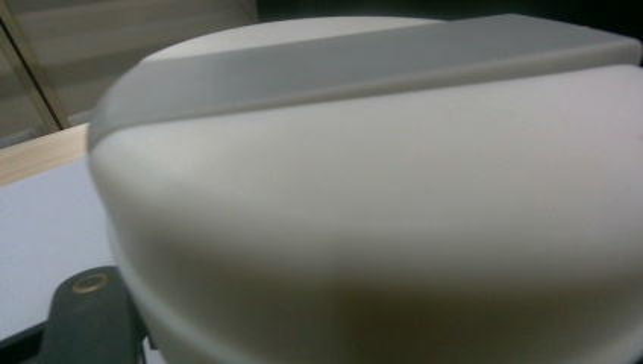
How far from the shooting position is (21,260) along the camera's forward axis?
0.556 ft

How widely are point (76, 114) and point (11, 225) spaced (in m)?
1.254

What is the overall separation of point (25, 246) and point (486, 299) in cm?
22.4

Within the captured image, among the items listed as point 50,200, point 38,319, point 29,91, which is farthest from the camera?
point 29,91

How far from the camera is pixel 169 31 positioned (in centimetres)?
128.9

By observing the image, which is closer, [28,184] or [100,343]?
[100,343]

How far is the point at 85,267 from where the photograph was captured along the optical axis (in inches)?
6.55

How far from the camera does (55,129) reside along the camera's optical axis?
1.153m

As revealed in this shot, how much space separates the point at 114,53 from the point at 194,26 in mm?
335

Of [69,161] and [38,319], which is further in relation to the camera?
[69,161]

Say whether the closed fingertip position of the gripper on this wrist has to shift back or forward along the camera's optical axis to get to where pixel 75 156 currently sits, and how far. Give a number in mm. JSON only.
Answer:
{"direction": "forward", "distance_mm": 167}

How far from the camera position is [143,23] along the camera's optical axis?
3.997 feet

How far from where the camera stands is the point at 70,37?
1.083m

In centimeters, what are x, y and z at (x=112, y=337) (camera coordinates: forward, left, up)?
(4.6, 2.9, -2.2)

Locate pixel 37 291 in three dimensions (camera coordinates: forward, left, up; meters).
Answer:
(0.155, 0.135, -0.052)

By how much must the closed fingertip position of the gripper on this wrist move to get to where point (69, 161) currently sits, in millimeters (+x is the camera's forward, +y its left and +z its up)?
(161, 222, 25)

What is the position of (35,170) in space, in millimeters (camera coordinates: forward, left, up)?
(264, 232, 9)

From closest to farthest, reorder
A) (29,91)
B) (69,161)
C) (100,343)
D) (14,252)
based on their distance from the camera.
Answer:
(100,343) < (14,252) < (69,161) < (29,91)

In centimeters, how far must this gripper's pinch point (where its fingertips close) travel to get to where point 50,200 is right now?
20.1

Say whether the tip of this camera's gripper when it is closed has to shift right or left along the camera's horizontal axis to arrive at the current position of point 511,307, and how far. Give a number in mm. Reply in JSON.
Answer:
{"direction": "right", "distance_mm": 21}

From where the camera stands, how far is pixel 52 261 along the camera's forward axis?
0.169 metres

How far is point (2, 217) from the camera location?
0.632ft

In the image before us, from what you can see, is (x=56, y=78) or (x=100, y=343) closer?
(x=100, y=343)

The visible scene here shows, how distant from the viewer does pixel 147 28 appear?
1235mm

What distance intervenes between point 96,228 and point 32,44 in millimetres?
1224

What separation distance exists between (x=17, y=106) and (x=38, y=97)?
63 millimetres

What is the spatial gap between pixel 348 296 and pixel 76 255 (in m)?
0.181
